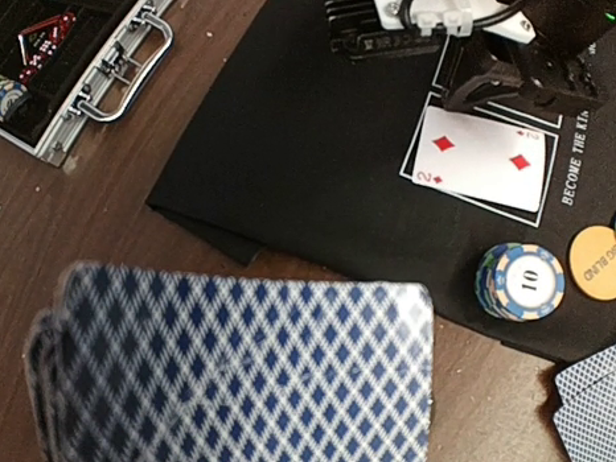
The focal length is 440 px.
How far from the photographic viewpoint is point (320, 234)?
27.3 centimetres

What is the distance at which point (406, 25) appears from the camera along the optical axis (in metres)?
0.18

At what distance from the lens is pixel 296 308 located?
64 mm

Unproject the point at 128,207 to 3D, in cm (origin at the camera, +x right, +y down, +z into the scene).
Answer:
(-13.4, -1.8, 31.6)

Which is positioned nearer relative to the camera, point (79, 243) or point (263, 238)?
point (263, 238)

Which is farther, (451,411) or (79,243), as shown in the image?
(79,243)

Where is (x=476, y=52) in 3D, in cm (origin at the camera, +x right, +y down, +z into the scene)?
(8.7, -9.4, 20.8)

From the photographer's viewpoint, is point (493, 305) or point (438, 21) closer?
point (438, 21)

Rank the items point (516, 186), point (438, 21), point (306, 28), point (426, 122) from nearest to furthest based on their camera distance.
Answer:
point (438, 21), point (516, 186), point (426, 122), point (306, 28)

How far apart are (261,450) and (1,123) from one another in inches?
16.27

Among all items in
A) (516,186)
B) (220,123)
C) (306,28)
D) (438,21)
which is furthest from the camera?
(306,28)

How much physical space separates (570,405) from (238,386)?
0.24 meters

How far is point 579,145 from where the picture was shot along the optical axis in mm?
265

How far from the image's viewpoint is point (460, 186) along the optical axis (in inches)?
10.60

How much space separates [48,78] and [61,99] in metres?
0.07

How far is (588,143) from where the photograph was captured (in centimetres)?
26.4

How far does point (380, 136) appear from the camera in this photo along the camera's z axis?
0.29 meters

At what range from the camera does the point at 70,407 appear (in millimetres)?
47

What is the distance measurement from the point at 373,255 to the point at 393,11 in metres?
0.14

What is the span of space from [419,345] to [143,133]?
1.036ft

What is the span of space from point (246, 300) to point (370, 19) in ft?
0.54

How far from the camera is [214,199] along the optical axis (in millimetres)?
287

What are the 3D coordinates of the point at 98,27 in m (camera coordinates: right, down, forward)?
(-0.199, -0.199, 0.365)
